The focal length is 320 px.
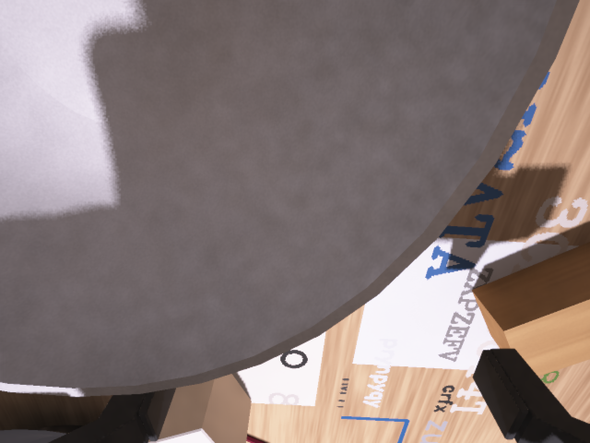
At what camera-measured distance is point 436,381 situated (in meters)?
0.162

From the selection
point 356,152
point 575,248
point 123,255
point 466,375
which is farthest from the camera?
point 466,375

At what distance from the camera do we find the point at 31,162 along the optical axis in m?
0.101

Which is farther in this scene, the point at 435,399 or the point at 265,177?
the point at 435,399

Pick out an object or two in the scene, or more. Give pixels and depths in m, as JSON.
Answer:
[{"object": "block", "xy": [207, 413], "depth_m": 0.131}]

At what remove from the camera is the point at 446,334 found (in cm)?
14.8

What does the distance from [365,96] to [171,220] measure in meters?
0.069

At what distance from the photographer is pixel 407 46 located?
0.224 feet

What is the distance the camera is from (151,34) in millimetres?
92

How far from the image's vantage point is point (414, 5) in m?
0.065

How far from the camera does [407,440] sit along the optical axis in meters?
0.184

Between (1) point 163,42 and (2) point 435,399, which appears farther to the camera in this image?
(2) point 435,399

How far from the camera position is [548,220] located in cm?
12.2

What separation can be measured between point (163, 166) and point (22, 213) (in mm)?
44

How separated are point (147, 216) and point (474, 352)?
15.6 cm

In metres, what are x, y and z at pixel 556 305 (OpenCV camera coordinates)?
(0.092, 0.030, 0.113)

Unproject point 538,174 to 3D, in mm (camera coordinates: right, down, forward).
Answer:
(87, -17, 114)

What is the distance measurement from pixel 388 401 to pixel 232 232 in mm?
134
